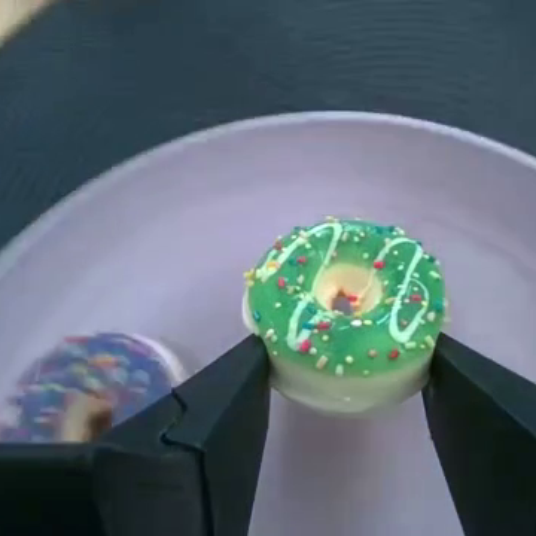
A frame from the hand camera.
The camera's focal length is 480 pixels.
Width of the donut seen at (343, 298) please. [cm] 3.9 cm.
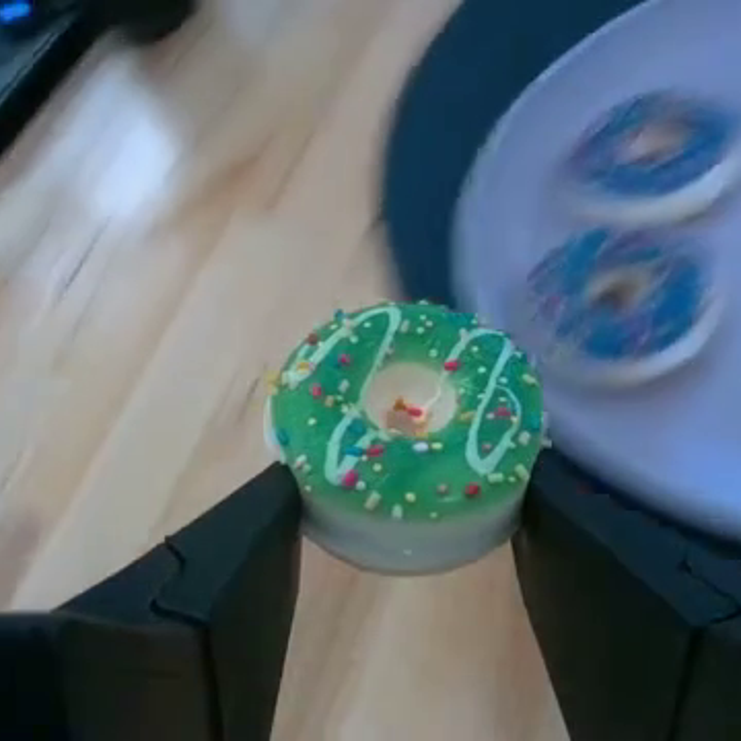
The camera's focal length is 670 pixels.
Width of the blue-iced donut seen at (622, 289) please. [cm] 4.6 cm.
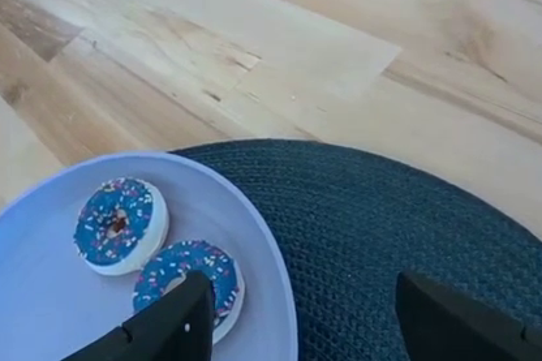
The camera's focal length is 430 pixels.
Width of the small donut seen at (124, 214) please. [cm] 4.7 cm.
